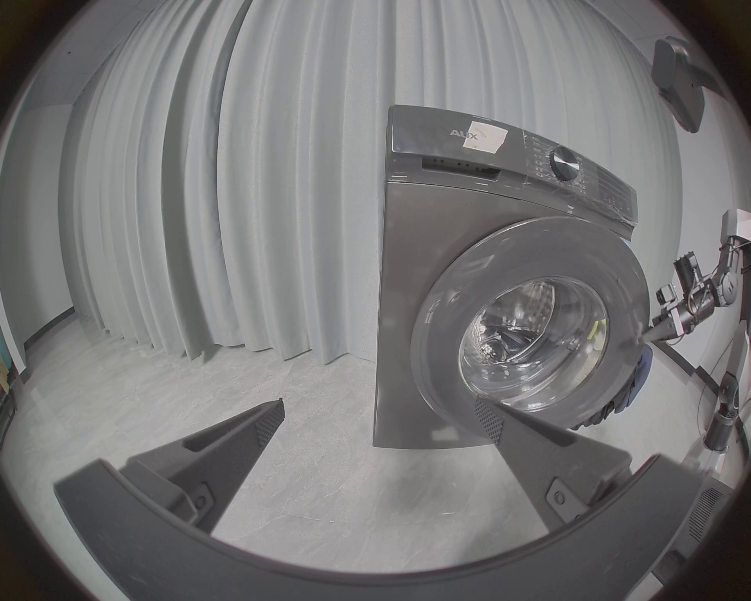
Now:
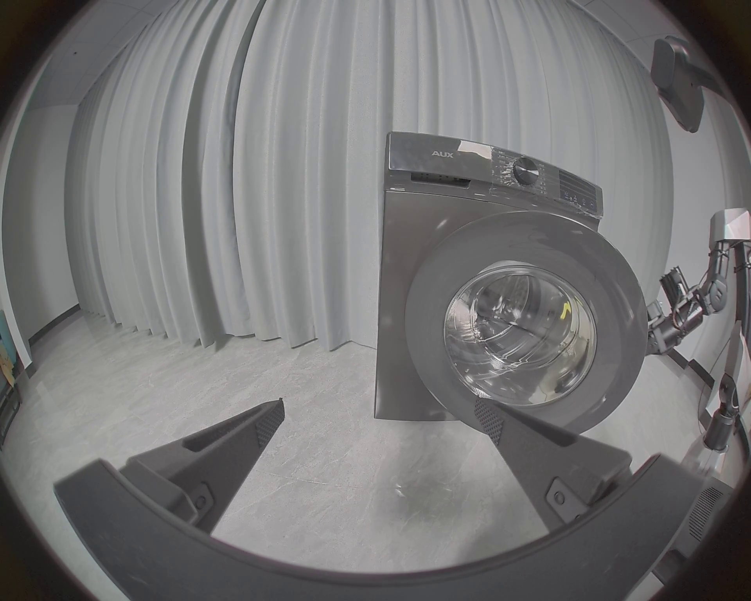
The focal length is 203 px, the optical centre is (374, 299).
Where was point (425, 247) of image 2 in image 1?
[439, 257]
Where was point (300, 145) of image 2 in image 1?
[290, 137]
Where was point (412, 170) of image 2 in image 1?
[424, 153]
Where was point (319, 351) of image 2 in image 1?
[313, 365]
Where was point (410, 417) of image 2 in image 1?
[413, 445]
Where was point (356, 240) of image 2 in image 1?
[353, 243]
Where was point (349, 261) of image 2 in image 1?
[345, 266]
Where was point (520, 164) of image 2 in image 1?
[558, 154]
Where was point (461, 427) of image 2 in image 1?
[469, 454]
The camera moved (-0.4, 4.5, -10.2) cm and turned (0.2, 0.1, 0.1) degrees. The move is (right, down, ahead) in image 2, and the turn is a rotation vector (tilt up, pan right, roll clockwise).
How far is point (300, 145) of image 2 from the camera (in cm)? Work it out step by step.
In image 1: (290, 137)
Lens distortion: too large to triangulate
Depth ≈ 71.9 cm
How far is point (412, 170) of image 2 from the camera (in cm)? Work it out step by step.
In image 1: (424, 153)
Lens distortion: too large to triangulate
Depth ≈ 34.6 cm
